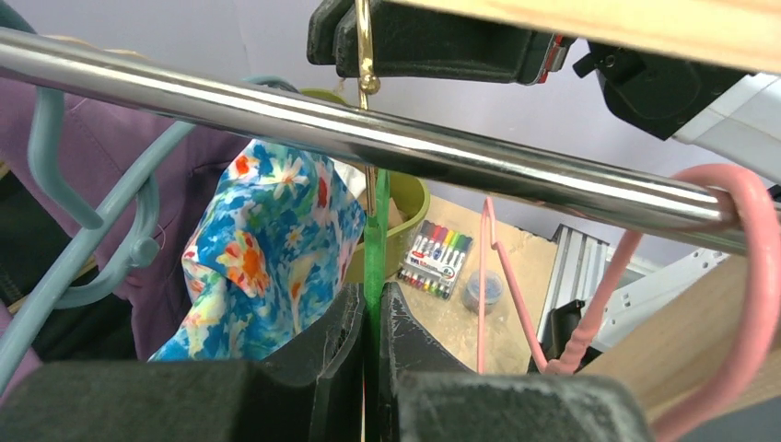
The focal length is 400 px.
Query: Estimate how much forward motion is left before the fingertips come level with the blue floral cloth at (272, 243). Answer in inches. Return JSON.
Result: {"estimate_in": 3.9}
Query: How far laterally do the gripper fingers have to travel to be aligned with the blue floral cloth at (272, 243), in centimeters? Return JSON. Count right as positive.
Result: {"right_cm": -8.1}
